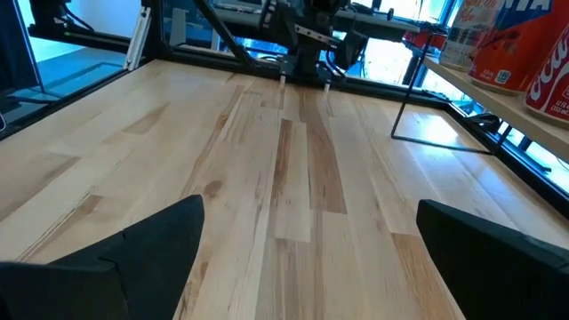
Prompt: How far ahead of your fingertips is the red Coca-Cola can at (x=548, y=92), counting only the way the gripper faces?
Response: 5.8 in

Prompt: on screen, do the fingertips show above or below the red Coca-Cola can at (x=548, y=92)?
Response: Below

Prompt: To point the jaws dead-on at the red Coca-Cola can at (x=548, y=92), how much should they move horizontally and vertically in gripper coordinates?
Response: Right 8.0 in; up 1.0 in

